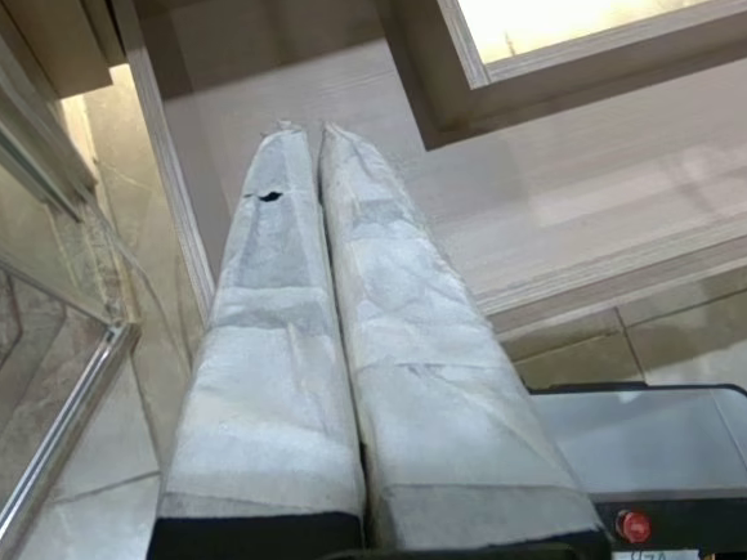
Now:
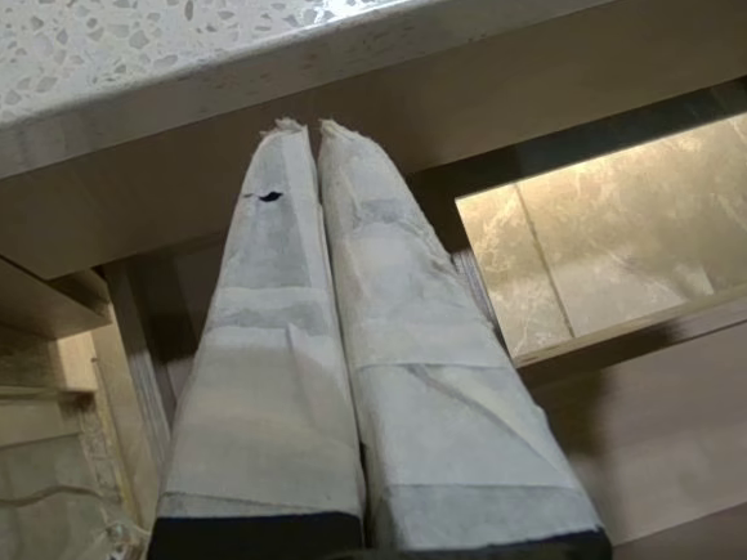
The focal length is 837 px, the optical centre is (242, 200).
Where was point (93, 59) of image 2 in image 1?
out of view
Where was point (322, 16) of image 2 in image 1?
out of view
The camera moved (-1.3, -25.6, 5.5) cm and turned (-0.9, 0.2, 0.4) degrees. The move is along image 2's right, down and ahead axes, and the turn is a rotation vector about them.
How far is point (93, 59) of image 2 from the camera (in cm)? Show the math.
In image 1: out of view, so can't triangulate
Depth by eye ~ 20.9 cm
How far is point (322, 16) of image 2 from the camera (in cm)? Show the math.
In image 1: out of view, so can't triangulate
Depth by eye ~ 21.1 cm
